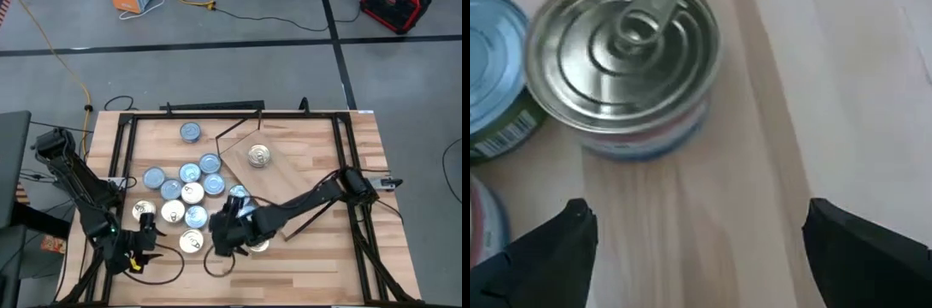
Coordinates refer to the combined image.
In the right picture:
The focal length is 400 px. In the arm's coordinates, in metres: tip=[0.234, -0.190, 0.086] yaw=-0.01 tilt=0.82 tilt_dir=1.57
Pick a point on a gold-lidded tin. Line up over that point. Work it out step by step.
Gold-lidded tin: at (623, 56)
Where the gripper would land: (686, 271)
Gap right in the picture: about -0.027 m
Gap up in the picture: about 0.080 m
Picture right, in the arm's axes = (cos(yaw), sin(yaw)) = (cos(-0.01), sin(-0.01)) = (1.000, -0.010)
Picture up, in the arm's axes = (-sin(yaw), cos(yaw)) = (0.010, 1.000)
Move = gap right * picture right + gap up * picture up = -0.027 * (1.000, -0.010) + 0.080 * (0.010, 1.000) = (-0.026, 0.080) m
New position = tip + move = (0.234, -0.190) + (-0.026, 0.080) = (0.208, -0.110) m
Length of the move = sqrt((-0.026)^2 + 0.080^2) = 0.084 m
Lined up to begin with (within 0.02 m)? 0.084 >= 0.02, so no
